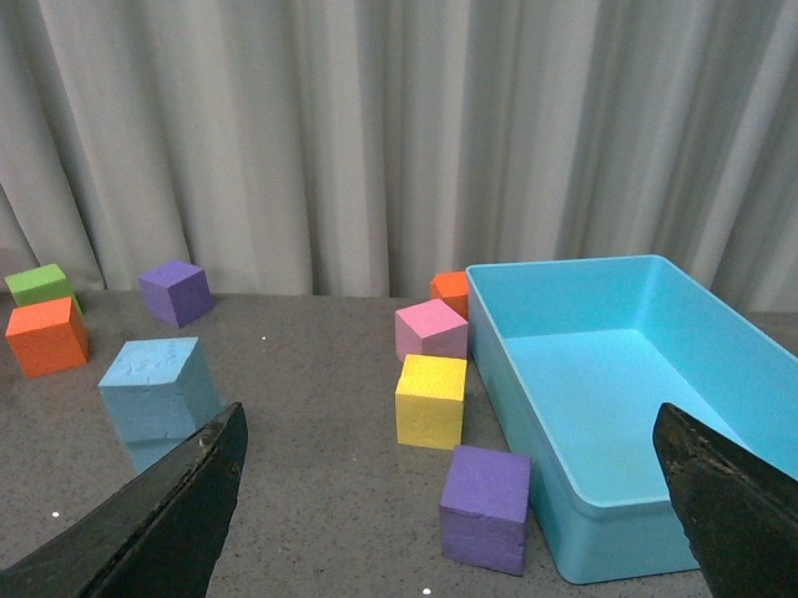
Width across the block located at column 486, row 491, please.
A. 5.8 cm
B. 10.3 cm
A
